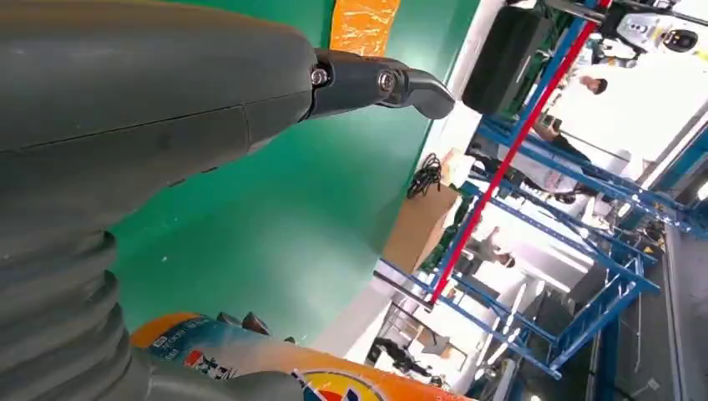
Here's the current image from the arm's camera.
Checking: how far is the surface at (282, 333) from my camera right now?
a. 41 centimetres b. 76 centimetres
b. 76 centimetres

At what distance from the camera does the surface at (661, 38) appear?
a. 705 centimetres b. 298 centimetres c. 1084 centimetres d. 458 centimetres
b. 298 centimetres

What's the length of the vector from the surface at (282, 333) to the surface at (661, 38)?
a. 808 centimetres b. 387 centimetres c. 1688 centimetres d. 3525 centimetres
b. 387 centimetres

